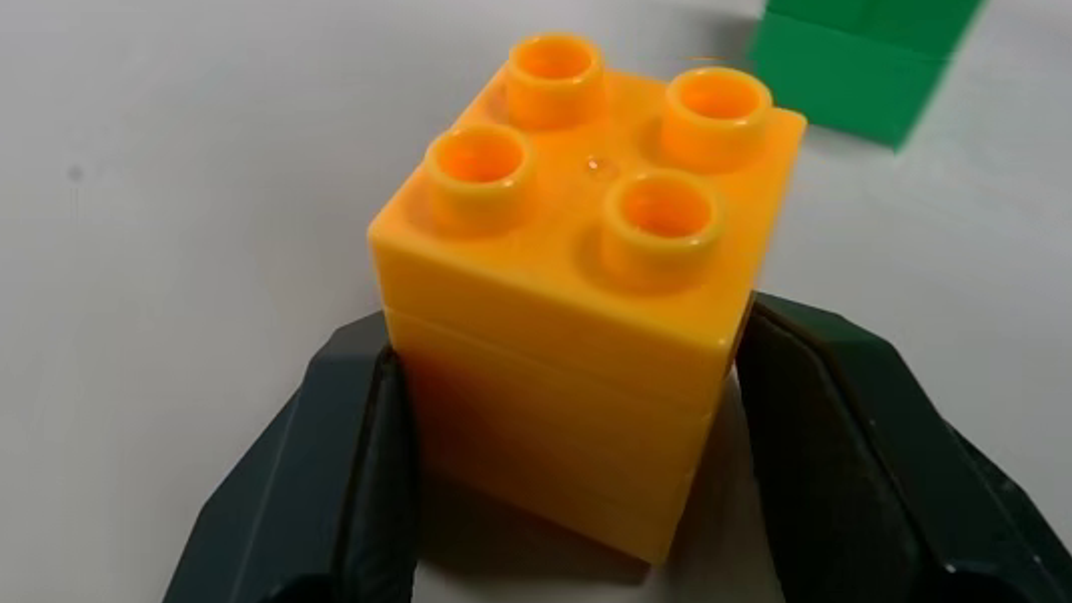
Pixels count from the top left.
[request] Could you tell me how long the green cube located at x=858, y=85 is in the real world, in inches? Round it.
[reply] 1in.
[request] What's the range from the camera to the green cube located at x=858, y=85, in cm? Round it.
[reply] 13cm.
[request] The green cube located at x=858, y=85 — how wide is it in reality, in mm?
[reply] 17mm.
